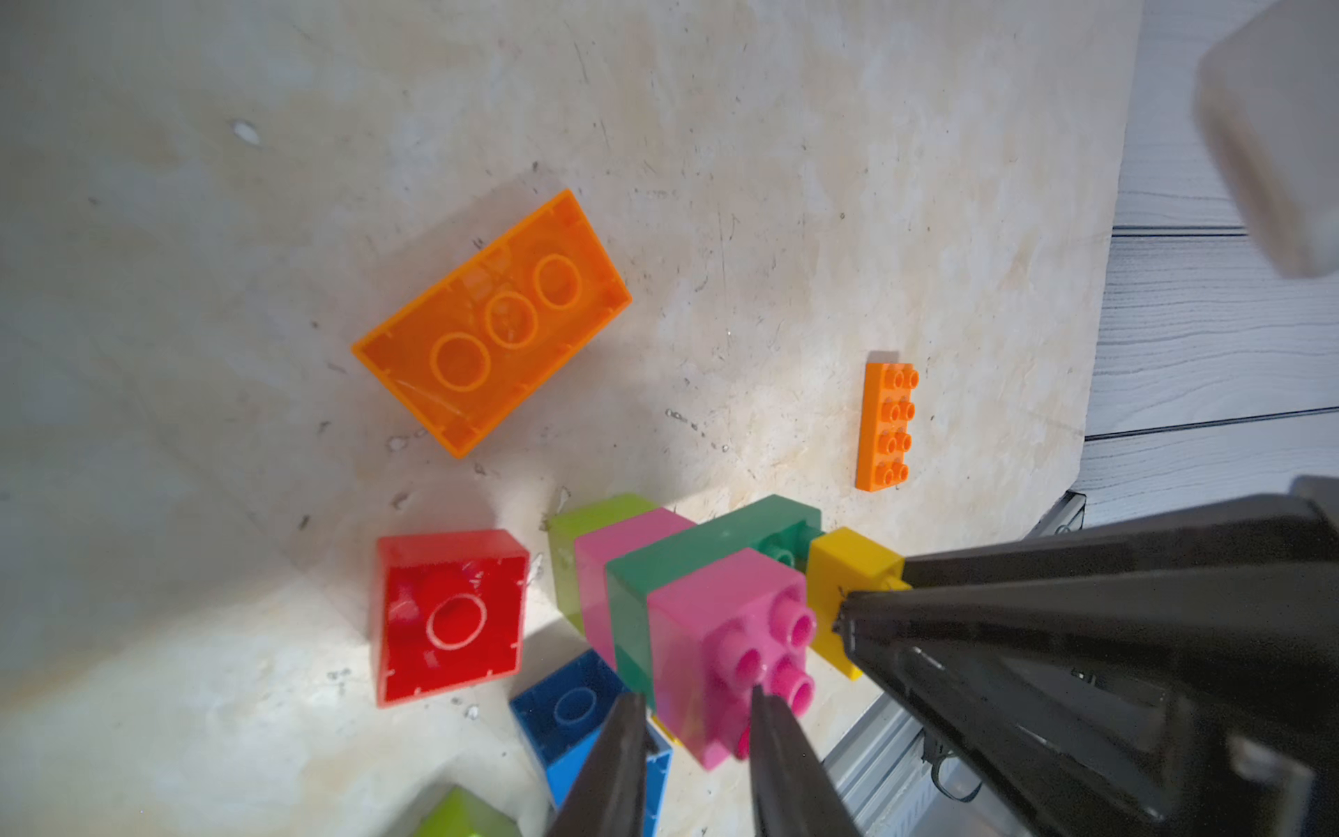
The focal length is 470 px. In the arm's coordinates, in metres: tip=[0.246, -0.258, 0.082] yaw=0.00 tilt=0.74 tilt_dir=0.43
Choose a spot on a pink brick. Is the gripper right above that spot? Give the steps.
Pink brick: at (732, 620)
Going straight down, the gripper lands at: (686, 709)
Gap right in the image ≈ 0.006 m
Gap up in the image ≈ 0.019 m
Image right, in the arm's axes = (cos(yaw), sin(yaw)) = (cos(0.00), sin(0.00)) = (1.000, 0.000)
Image up, in the arm's axes = (-sin(yaw), cos(yaw)) = (0.000, 1.000)
Move = gap right · image right + gap up · image up = 0.006 · (1.000, 0.000) + 0.019 · (0.000, 1.000) = (0.006, 0.019) m
Goal = tip + move = (0.246, -0.258) + (0.006, 0.019) = (0.252, -0.239) m
Length of the move = √(0.006² + 0.019²) = 0.01992 m
Lined up (within 0.02 m)? 0.01992 < 0.02, so yes
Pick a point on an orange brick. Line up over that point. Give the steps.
Orange brick: at (471, 347)
Going straight down, the gripper lands at: (686, 709)
Gap right in the image ≈ -0.020 m
Gap up in the image ≈ 0.068 m
Image right, in the arm's axes = (cos(yaw), sin(yaw)) = (cos(0.00), sin(0.00)) = (1.000, 0.000)
Image up, in the arm's axes = (-sin(yaw), cos(yaw)) = (0.000, 1.000)
Move = gap right · image right + gap up · image up = -0.020 · (1.000, 0.000) + 0.068 · (0.000, 1.000) = (-0.020, 0.068) m
Goal = tip + move = (0.246, -0.258) + (-0.020, 0.068) = (0.226, -0.190) m
Length of the move = √((-0.020)² + 0.068²) = 0.071 m
Lined up before the move (within 0.02 m)? 0.071 ≥ 0.02, so no
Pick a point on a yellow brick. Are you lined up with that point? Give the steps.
Yellow brick: at (848, 562)
Going straight down, the gripper lands at: (686, 709)
Gap right in the image ≈ 0.048 m
Gap up in the image ≈ 0.018 m
Image right, in the arm's axes = (cos(yaw), sin(yaw)) = (cos(0.00), sin(0.00)) = (1.000, 0.000)
Image up, in the arm's axes = (-sin(yaw), cos(yaw)) = (0.000, 1.000)
Move = gap right · image right + gap up · image up = 0.048 · (1.000, 0.000) + 0.018 · (0.000, 1.000) = (0.048, 0.018) m
Goal = tip + move = (0.246, -0.258) + (0.048, 0.018) = (0.294, -0.240) m
Length of the move = √(0.048² + 0.018²) = 0.051 m
Lined up (within 0.02 m)? 0.051 ≥ 0.02, so no
